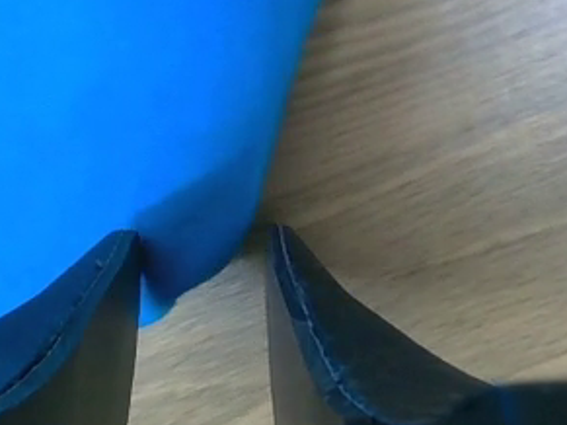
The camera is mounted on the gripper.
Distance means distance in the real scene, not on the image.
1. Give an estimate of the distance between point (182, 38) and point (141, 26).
0.8 centimeters
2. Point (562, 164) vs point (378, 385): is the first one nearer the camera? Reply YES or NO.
NO
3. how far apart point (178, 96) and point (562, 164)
6.9 centimeters
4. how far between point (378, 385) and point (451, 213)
7.2 centimeters
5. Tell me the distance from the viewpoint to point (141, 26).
13.3 centimeters
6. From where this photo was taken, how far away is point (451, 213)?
14.5 centimeters
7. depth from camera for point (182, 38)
13.3 centimeters
